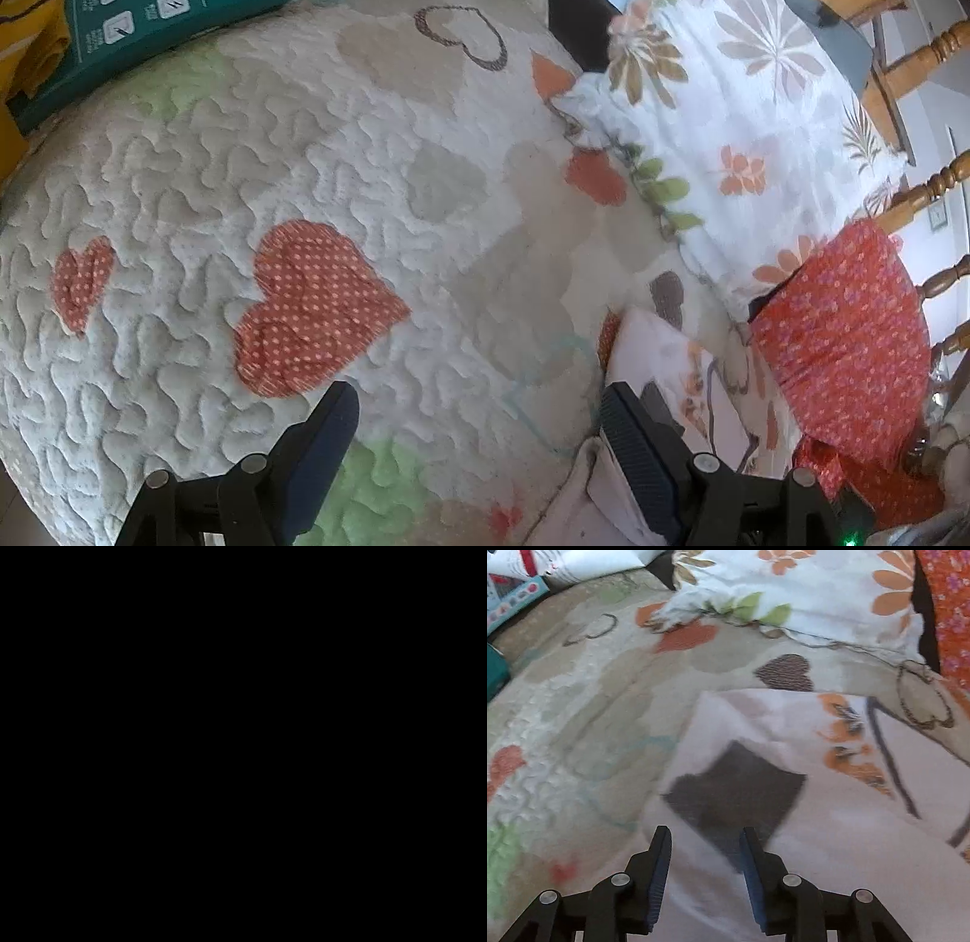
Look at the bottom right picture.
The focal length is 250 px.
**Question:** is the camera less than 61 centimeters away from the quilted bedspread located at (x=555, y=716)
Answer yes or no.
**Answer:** yes

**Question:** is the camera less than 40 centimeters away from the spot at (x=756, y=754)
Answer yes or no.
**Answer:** yes

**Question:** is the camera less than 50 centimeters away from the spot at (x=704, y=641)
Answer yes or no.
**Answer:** yes

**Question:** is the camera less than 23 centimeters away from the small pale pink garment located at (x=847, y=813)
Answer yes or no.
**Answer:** yes

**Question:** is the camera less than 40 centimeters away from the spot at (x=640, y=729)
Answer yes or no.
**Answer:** yes

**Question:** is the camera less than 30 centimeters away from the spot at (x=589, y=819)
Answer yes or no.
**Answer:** yes

